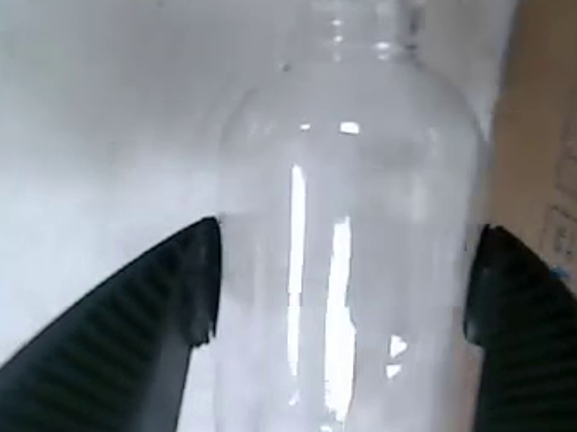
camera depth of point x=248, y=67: 15.3 cm.
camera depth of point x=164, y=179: 15.9 cm.
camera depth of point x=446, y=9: 15.6 cm.
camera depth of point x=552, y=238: 14.9 cm.
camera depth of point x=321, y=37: 14.9 cm.
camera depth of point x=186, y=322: 12.5 cm.
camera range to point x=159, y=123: 15.4 cm.
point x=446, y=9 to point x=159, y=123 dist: 6.3 cm.
